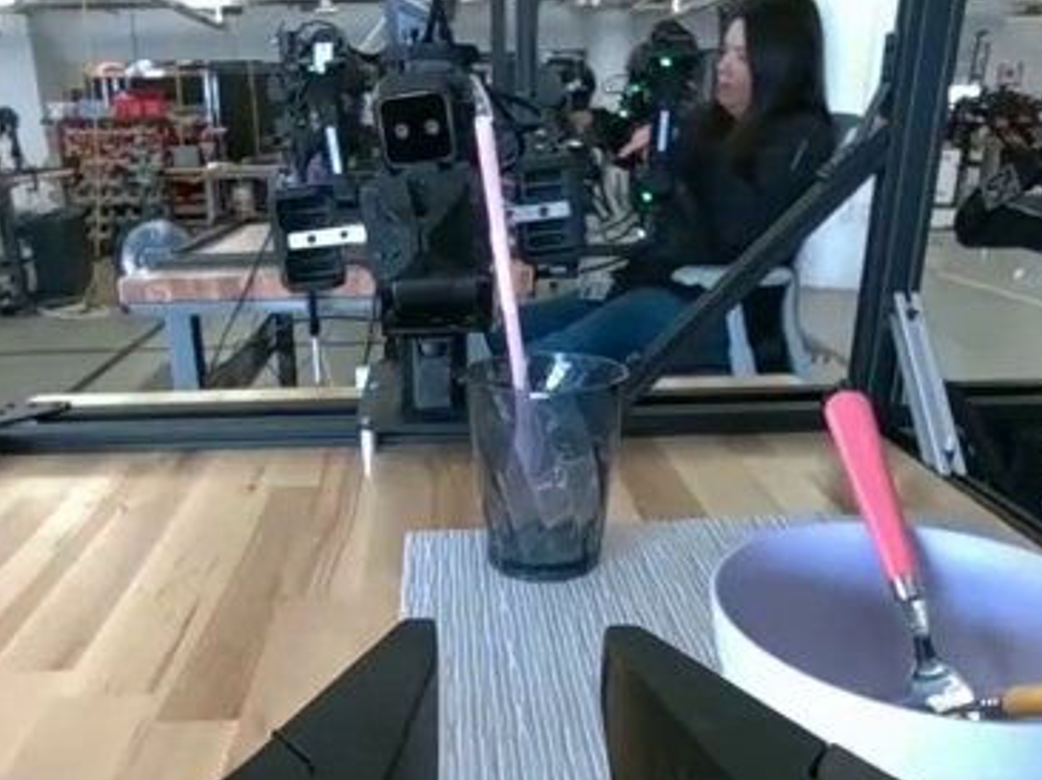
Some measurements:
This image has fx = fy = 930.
How broad is the cup at x=545, y=431? I need it in cm. Leave out the unit.
7.4
Give the depth of the cup at x=545, y=431 relative to the camera. I need it in cm. Leave out the unit.
48.4
longest dimension the cup at x=545, y=431
I need it in cm. Leave out the unit.
13.1
checking depth order, the handle at x=849, y=408 or the pink-handled utensil nearer the camera?
pink-handled utensil
